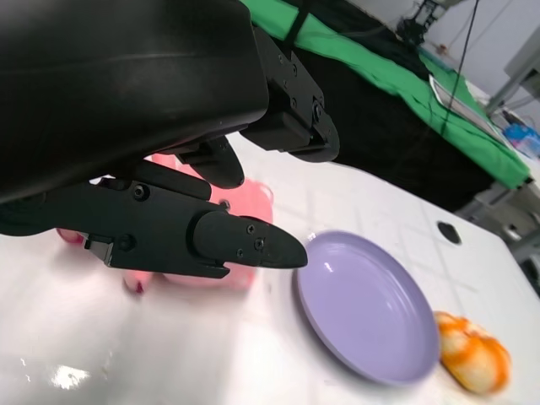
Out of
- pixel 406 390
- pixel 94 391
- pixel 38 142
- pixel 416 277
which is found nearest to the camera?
pixel 38 142

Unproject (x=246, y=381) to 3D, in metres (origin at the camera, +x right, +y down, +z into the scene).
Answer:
(-0.025, 0.161, 0.299)

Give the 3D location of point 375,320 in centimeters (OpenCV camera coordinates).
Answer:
(12.6, 14.7, 41.7)

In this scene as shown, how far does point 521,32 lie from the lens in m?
1.771

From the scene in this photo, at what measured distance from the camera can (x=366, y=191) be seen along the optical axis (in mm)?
644

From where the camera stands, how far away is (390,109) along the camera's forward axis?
2.912 feet

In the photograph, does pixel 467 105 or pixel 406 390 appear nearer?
pixel 406 390

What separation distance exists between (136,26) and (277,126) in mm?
69

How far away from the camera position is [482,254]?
0.686 meters

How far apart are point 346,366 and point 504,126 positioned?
4.573 feet

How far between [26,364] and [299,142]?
253 millimetres

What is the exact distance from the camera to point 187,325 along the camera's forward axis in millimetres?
309

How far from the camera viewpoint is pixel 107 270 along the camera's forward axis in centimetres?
30.8

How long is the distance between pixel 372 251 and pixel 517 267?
17.88 inches

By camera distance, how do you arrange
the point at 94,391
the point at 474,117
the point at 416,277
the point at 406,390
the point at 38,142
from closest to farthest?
the point at 38,142
the point at 94,391
the point at 406,390
the point at 416,277
the point at 474,117

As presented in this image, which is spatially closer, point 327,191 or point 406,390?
point 406,390

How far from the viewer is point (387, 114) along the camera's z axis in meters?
0.895

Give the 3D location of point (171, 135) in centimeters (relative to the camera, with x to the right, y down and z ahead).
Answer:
(-2.1, -1.4, 6.9)

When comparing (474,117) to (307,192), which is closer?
(307,192)

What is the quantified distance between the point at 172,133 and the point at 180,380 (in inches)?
10.51

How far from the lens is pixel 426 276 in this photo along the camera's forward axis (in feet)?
1.774

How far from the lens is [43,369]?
0.781 feet
